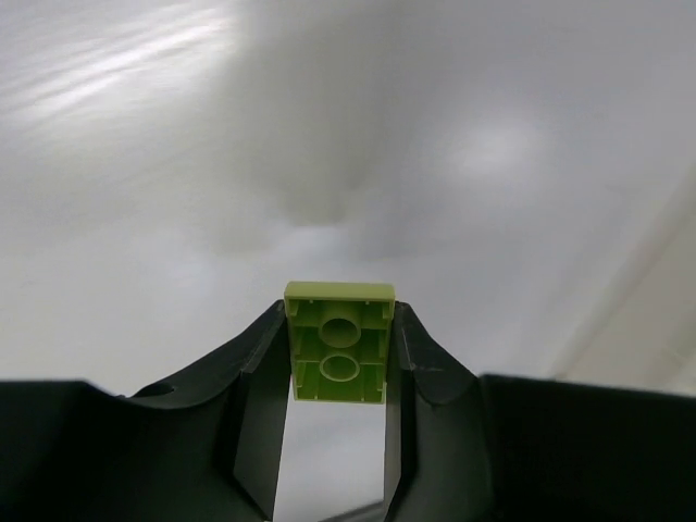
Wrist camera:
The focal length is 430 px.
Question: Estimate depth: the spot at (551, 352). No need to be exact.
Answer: 26 cm

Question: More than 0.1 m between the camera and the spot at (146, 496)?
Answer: No

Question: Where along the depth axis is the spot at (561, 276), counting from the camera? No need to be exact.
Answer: 23 cm

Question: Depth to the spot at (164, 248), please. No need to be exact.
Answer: 18 cm

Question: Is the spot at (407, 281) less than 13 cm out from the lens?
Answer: No

